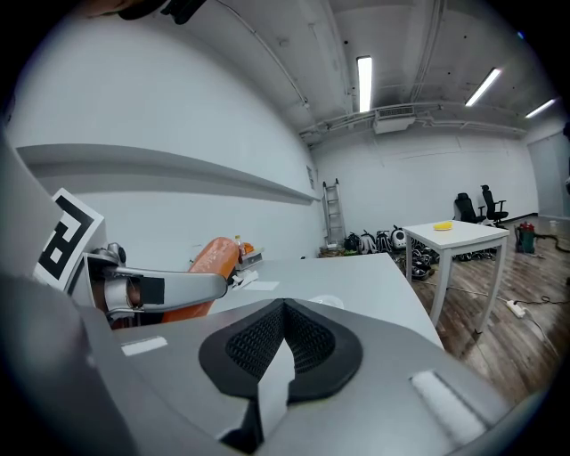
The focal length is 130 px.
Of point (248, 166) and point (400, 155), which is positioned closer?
point (248, 166)

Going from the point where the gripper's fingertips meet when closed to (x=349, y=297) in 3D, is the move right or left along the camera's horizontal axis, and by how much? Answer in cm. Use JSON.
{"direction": "right", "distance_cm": 20.2}

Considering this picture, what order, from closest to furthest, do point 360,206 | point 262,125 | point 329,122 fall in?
1. point 262,125
2. point 329,122
3. point 360,206

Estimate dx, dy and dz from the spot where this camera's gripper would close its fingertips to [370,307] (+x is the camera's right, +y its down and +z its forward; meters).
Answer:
(0.231, 0.154, 0.185)

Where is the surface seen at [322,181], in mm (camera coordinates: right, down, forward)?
(1021, -1305, 3467)

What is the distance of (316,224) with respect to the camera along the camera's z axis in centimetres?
300.6

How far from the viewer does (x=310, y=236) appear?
2545 millimetres

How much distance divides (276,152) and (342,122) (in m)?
2.232

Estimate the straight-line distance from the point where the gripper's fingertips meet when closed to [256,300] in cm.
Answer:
41.4

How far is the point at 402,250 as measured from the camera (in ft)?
7.270

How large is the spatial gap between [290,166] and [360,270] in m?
1.826

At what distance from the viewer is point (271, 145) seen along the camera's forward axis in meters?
1.480

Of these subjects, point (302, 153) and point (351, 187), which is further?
point (351, 187)

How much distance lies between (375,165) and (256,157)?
314.8 cm

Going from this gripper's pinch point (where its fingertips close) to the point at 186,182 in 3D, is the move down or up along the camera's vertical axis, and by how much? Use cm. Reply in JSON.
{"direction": "up", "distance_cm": 34.8}

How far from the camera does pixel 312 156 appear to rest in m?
3.491

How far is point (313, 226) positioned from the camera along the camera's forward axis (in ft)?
9.121

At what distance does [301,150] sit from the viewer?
2.605m

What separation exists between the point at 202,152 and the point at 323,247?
2585 millimetres

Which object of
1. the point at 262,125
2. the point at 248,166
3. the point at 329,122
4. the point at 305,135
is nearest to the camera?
the point at 248,166

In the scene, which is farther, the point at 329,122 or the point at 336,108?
the point at 329,122

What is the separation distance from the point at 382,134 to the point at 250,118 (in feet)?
11.363

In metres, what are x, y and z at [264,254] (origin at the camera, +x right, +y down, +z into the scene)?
(-0.200, 0.247, 1.302)

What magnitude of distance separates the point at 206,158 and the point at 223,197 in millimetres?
323

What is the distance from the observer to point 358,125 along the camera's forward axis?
8.796 ft

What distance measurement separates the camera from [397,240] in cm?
222.3

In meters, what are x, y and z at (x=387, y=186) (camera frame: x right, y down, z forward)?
(2.498, -1.041, 2.734)
